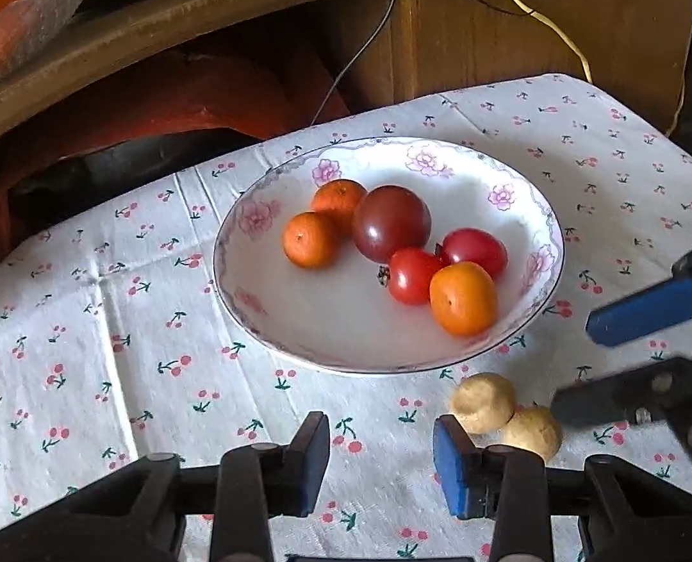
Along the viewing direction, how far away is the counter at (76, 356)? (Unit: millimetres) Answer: 245 millimetres
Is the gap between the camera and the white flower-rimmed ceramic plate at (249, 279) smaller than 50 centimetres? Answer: yes
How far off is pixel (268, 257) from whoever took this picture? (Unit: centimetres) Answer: 26.6 centimetres
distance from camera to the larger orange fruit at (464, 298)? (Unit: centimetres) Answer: 20.4 centimetres
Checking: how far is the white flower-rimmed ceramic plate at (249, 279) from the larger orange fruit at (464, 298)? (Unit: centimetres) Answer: 11.1 centimetres
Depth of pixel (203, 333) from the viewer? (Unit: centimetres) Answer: 25.1 centimetres
